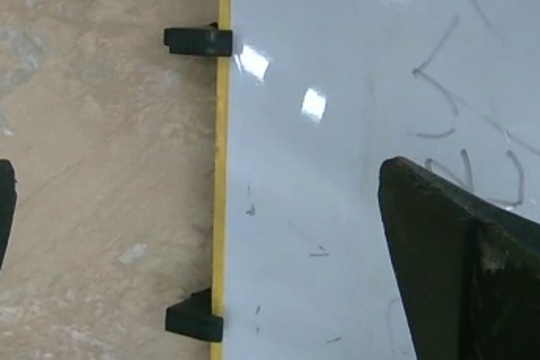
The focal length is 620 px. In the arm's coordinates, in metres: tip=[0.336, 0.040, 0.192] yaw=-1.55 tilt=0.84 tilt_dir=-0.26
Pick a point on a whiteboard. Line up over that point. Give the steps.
Whiteboard: at (481, 24)
Going straight down, the gripper lands at: (96, 104)
Gap right in the picture ≈ 0.158 m
Gap up in the picture ≈ 0.039 m
Picture right, in the arm's axes = (cos(yaw), sin(yaw)) = (cos(-1.55), sin(-1.55)) = (0.021, -1.000)
Picture up, in the arm's axes = (-sin(yaw), cos(yaw)) = (1.000, 0.021)
Move = gap right × picture right + gap up × picture up = 0.158 × (0.021, -1.000) + 0.039 × (1.000, 0.021) = (0.042, -0.157) m
Target = tip + move = (0.336, 0.040) + (0.042, -0.157) = (0.378, -0.117) m
Length of the move = √(0.042² + (-0.157)²) = 0.163 m
Lined up already (within 0.02 m)? 0.163 ≥ 0.02, so no
